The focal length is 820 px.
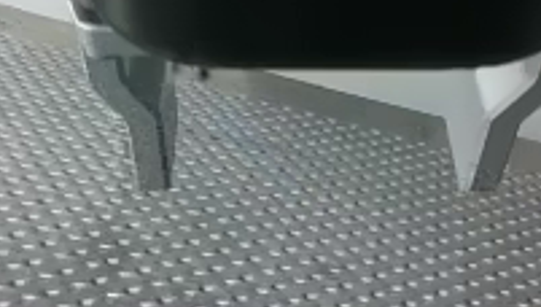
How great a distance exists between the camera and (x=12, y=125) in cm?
60.3

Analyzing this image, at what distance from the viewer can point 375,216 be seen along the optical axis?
590 millimetres

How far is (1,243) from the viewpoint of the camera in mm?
487

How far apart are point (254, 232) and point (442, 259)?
13.0 cm

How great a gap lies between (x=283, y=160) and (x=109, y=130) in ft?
0.447

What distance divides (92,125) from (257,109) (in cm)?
14.8

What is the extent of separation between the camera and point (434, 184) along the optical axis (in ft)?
2.117

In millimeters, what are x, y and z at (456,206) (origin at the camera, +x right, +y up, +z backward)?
(141, -40, -623)

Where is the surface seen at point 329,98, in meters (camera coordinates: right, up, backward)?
(0.054, 0.051, -0.747)

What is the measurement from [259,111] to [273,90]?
47 mm

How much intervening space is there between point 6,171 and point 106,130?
0.092 m

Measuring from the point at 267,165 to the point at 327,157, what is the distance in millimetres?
55

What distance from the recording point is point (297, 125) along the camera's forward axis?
0.689 metres

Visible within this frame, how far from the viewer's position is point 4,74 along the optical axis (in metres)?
0.669

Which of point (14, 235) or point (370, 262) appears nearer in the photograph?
point (14, 235)

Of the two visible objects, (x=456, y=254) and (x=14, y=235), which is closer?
(x=14, y=235)

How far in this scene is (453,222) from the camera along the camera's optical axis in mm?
603

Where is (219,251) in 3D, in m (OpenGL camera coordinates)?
(-0.032, -0.062, -0.520)

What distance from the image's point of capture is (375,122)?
0.721m

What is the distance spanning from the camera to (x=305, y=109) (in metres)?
0.719
